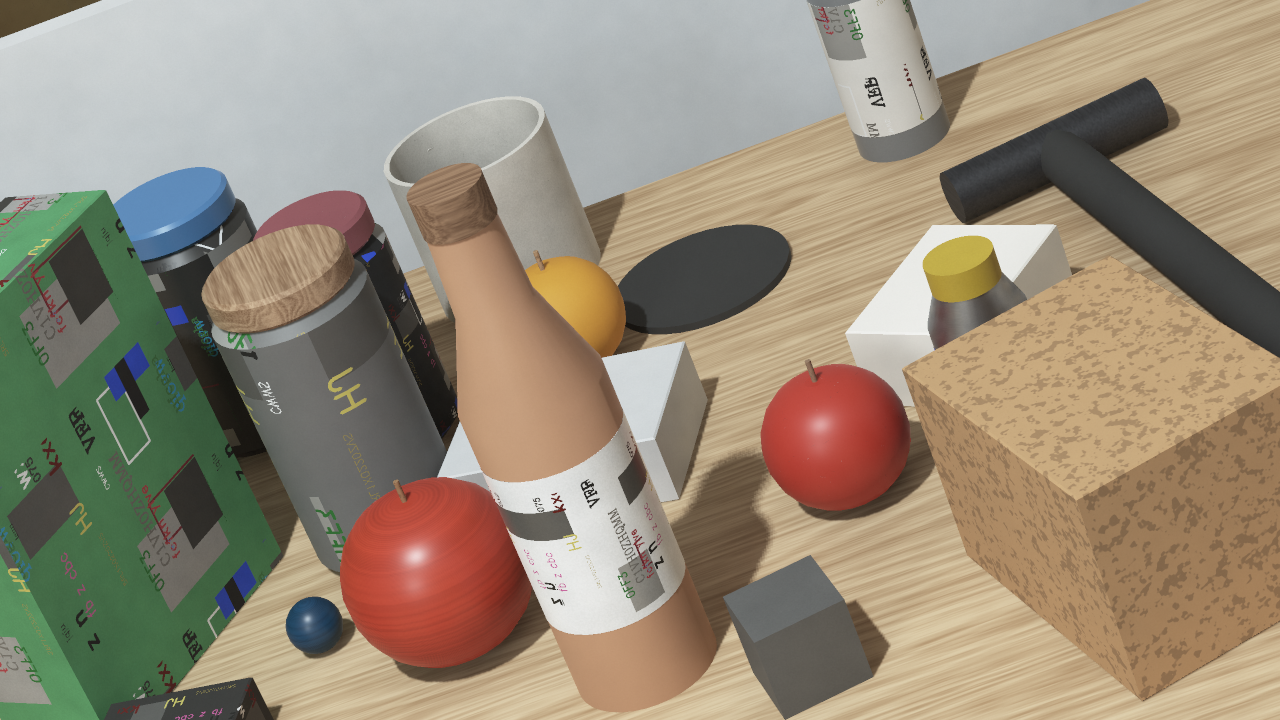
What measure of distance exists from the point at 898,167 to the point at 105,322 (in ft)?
1.413

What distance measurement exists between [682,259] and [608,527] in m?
0.367

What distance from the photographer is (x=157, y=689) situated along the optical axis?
1.343 m

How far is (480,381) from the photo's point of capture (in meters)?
1.157

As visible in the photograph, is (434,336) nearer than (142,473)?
No

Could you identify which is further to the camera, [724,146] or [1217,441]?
[724,146]

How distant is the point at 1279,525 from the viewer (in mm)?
1114

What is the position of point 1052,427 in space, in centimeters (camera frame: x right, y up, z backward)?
(15.1, -2.5, -111.7)

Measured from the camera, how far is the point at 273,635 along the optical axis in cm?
136.4

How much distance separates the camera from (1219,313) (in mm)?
1297

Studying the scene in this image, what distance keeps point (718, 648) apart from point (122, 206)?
0.424 m

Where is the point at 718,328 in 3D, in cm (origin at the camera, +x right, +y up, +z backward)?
(3.8, 1.5, -146.4)

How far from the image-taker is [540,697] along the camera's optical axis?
1252mm

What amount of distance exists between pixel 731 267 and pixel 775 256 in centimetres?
2.3

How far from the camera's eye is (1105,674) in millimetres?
1139

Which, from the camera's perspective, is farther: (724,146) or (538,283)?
(724,146)

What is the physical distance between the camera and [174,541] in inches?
53.36
